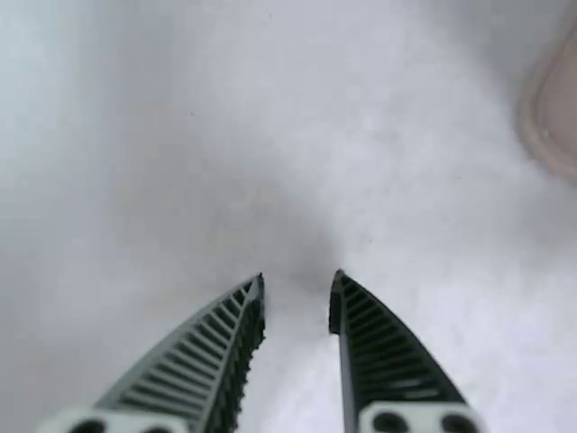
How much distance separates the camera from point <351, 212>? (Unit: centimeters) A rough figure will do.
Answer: about 13cm
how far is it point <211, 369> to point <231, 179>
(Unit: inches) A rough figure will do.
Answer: about 3in
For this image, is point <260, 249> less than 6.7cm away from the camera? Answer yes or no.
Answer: no
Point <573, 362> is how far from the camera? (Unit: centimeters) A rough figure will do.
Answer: about 13cm
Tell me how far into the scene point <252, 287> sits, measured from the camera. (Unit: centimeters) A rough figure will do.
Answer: about 12cm
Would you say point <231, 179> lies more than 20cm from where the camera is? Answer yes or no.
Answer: no
